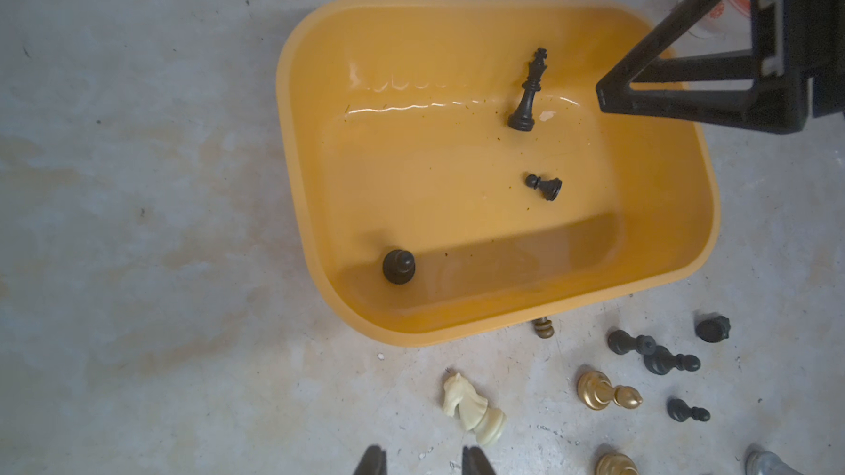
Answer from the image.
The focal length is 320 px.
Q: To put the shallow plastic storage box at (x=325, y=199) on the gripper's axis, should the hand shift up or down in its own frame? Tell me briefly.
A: The gripper should go up.
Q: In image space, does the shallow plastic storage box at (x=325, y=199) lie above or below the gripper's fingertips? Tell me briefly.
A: In the picture, the shallow plastic storage box at (x=325, y=199) is above the gripper's fingertips.
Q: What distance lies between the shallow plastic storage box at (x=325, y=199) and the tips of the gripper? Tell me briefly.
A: Roughly 151 mm.
